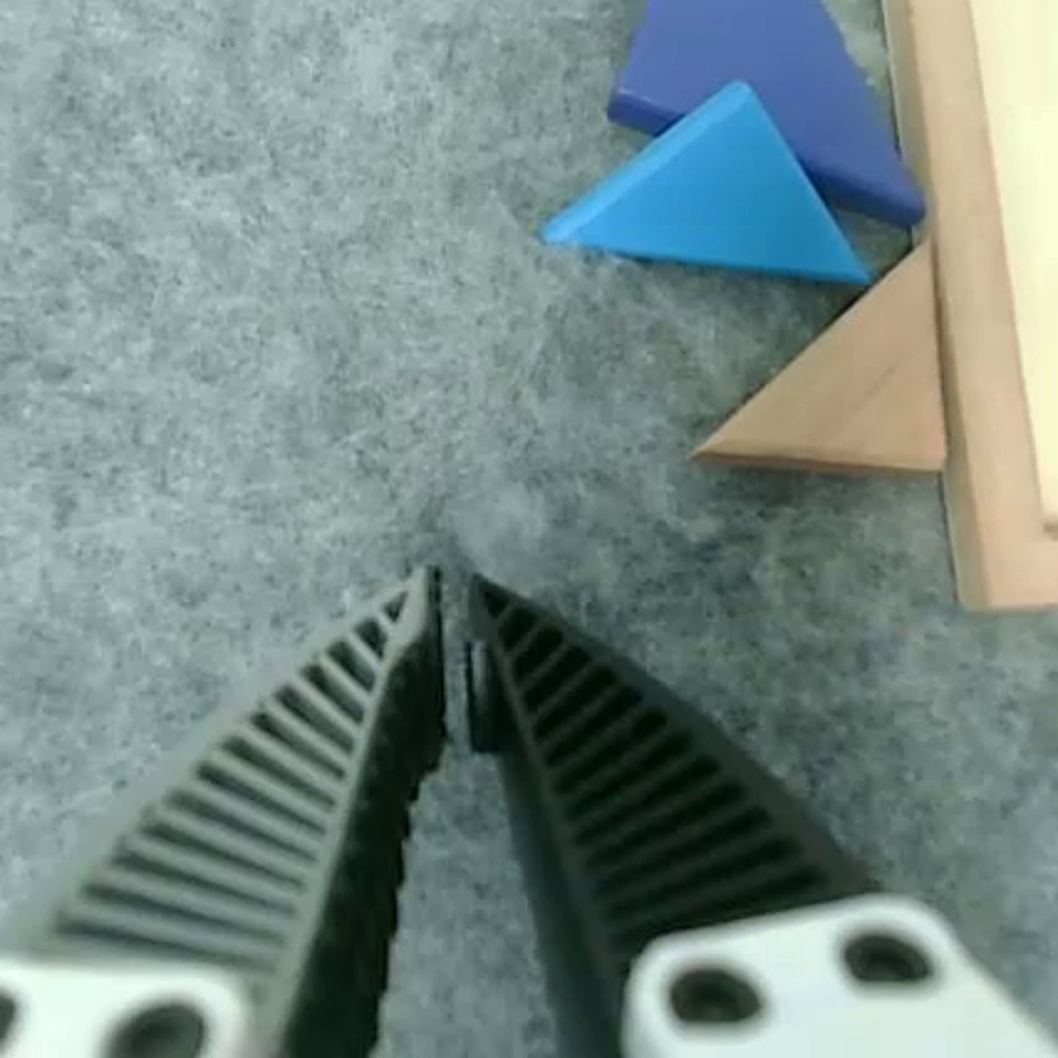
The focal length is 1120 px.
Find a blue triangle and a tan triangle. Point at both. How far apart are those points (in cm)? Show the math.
Blue triangle: at (717, 192), depth ≈ 15.3 cm
Tan triangle: at (853, 390), depth ≈ 15.3 cm
Offset in the image plane ≈ 3.3 cm
Depth offset = 15.3 - 15.3 = 0.0 cm
Straight-line distance = √(offset in the image plane² + depth offset²) = √(3.3² + 0.0²) = 3.3 cm
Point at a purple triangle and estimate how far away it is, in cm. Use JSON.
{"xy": [754, 21], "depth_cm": 16.3}
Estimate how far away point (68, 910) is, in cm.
8.4
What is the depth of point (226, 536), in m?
0.144
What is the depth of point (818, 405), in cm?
15.2
